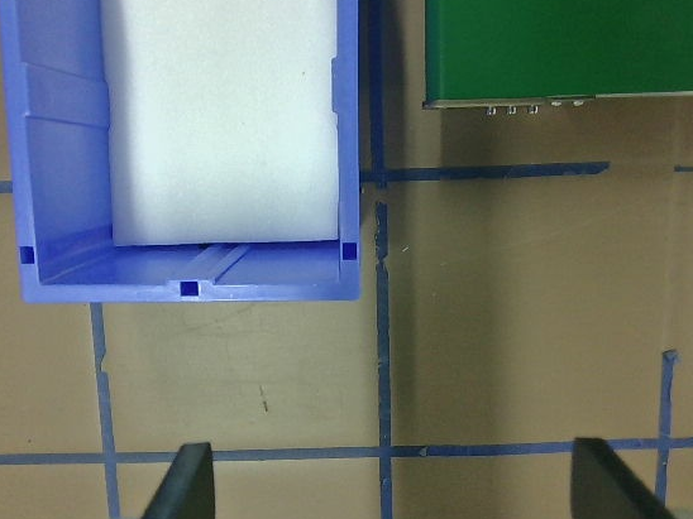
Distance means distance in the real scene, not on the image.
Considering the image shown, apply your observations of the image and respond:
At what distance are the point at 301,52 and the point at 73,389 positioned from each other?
1.122 ft

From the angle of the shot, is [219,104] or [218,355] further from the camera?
[218,355]

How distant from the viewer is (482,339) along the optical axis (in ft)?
1.608

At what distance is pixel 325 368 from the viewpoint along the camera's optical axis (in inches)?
19.57

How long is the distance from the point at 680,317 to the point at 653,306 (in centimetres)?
2.6

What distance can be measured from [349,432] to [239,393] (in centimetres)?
10.0

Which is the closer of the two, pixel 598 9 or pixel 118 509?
pixel 598 9

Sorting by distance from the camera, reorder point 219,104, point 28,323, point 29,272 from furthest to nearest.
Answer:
1. point 28,323
2. point 219,104
3. point 29,272

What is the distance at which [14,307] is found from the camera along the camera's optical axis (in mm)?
493

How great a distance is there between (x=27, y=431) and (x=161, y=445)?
118mm

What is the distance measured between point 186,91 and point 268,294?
7.01 inches

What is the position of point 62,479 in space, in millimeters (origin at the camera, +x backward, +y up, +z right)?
(-521, -195, -251)

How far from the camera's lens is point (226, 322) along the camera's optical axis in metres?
0.491

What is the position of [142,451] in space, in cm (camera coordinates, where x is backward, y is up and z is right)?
(-51.5, -16.8, -17.8)

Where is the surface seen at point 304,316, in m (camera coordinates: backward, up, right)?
(-0.489, -0.047, -0.035)

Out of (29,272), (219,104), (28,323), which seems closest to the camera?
(29,272)

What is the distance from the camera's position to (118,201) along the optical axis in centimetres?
44.2

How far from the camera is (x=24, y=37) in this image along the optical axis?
337 millimetres

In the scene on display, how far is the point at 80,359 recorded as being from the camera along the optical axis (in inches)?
19.69

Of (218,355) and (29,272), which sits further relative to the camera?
(218,355)

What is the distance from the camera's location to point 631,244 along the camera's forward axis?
47.3cm

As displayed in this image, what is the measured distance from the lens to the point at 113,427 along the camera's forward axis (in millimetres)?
511

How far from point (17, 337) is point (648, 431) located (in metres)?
0.543
